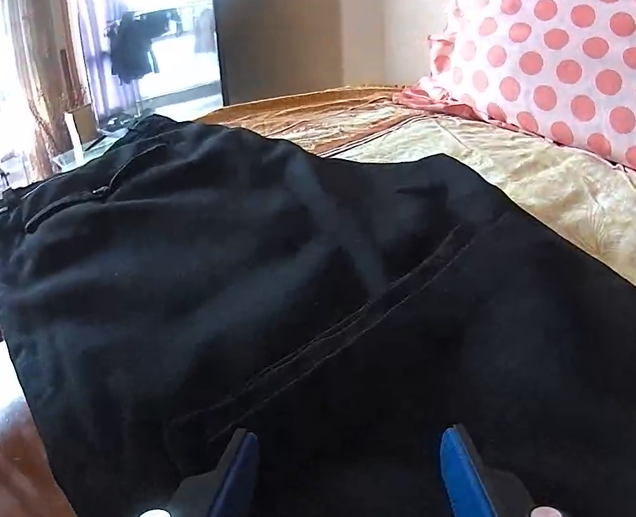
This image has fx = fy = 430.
(1) I'm trying to tell which is farther from the camera, the polka-dot pillow at pixel (628, 40) or the spot at (232, 257).
Solution: polka-dot pillow at pixel (628, 40)
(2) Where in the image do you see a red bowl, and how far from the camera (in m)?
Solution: Not found
(3) For the spot at (551, 298) and the spot at (617, 216), whose distance to the camera is larger?
Solution: spot at (617, 216)
